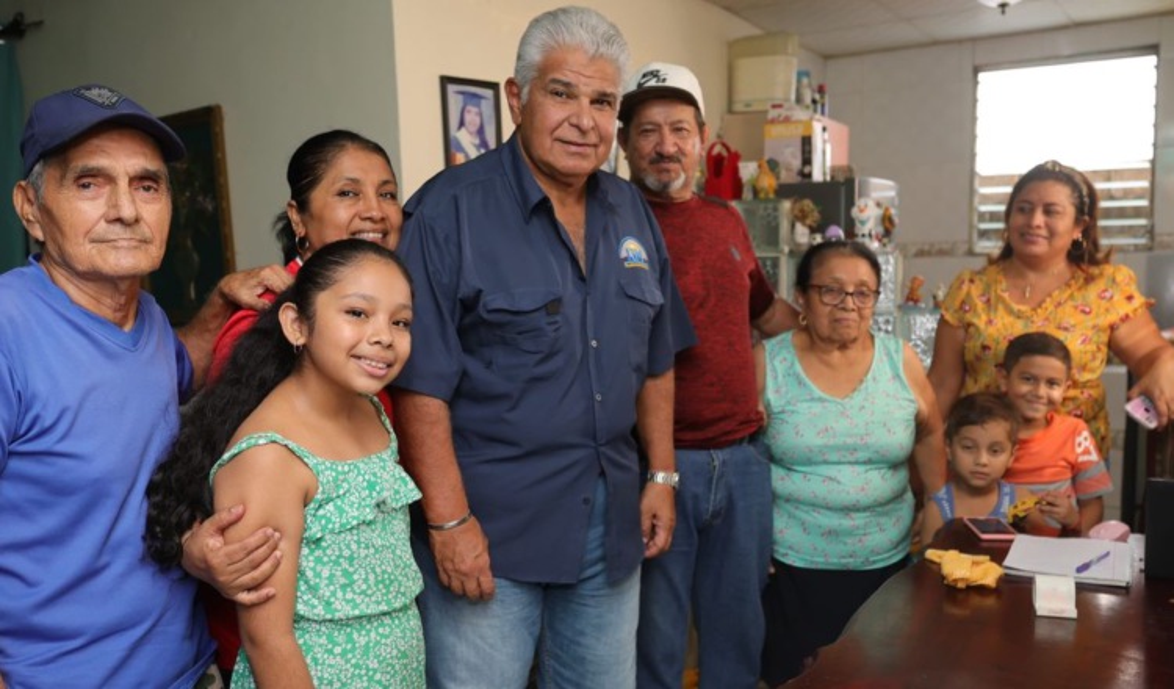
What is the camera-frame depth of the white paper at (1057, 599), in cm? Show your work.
Opposite edges: (1032, 596), (1076, 596)
Actual size across the view ≈ 7.3 cm
Apparent size = 1076 − 1032 = 44 px
Focal length ≈ 910 px
Depth = focal length × actual size ÷ apparent size = 910 × 7.3 ÷ 44 = 151.0 cm
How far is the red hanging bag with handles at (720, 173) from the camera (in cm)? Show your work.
Opposite edges: (723, 140), (722, 200)
Actual size across the view ≈ 29.3 cm
Apparent size = √((723 − 722)² + (200 − 140)²) = 60 px
Depth = focal length × actual size ÷ apparent size = 910 × 29.3 ÷ 60 = 444.4 cm
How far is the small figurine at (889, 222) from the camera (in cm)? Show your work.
Opposite edges: (887, 205), (888, 243)
Actual size across the view ≈ 20.0 cm
Apparent size = √((888 − 887)² + (243 − 205)²) = 38 px
Depth = focal length × actual size ÷ apparent size = 910 × 20.0 ÷ 38 = 478.9 cm
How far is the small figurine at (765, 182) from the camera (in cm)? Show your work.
Opposite edges: (764, 159), (764, 200)
Actual size across the view ≈ 19.7 cm
Apparent size = 200 − 159 = 41 px
Depth = focal length × actual size ÷ apparent size = 910 × 19.7 ÷ 41 = 437.2 cm
